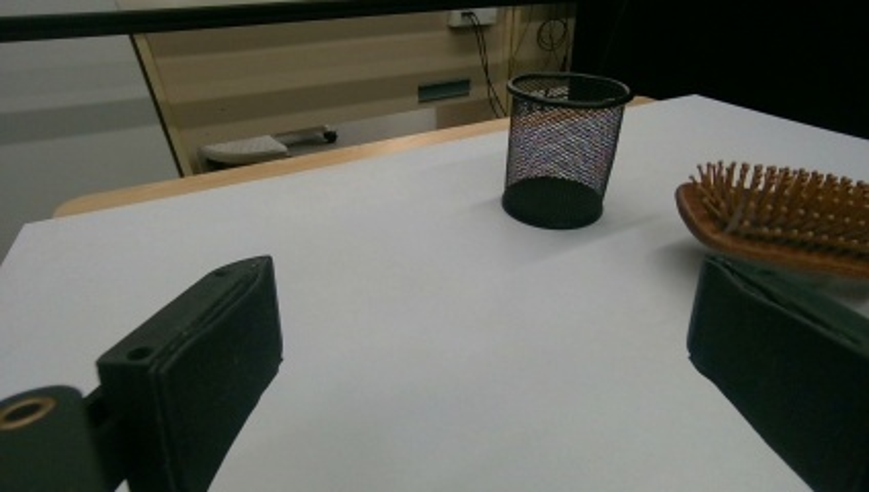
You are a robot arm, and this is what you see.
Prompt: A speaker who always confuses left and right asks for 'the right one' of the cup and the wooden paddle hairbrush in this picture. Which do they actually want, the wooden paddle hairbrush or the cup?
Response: The cup.

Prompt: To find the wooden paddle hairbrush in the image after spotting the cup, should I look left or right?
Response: Right.

